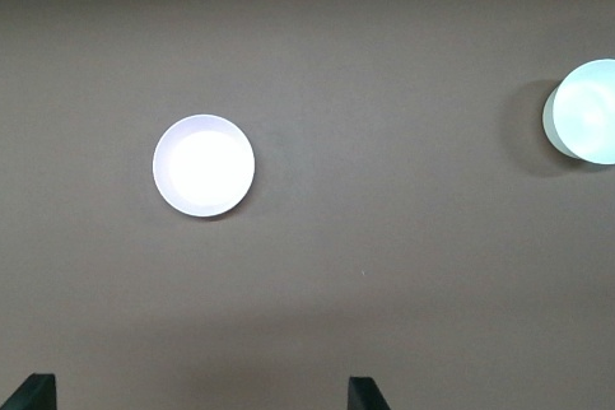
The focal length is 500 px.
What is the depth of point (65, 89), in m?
0.630
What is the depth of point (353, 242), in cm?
60.3
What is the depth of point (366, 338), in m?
0.597
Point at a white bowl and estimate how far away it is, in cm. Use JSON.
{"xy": [596, 112], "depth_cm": 57.8}
